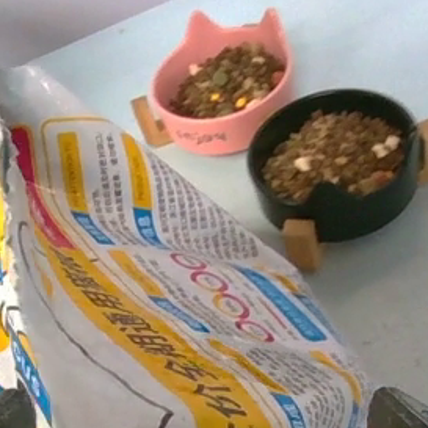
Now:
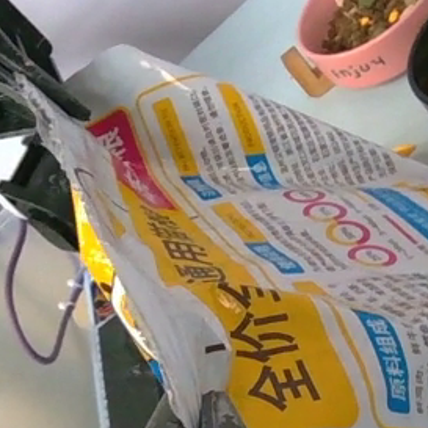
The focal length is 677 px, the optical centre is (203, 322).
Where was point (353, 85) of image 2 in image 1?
[192, 149]
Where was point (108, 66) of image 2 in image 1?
[20, 83]
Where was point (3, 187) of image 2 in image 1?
out of view
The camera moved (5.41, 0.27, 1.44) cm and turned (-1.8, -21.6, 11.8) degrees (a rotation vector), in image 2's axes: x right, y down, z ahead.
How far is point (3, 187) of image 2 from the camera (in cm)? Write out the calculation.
Same point in image 1: out of view, so can't triangulate
Estimated depth ≈ 55.5 cm
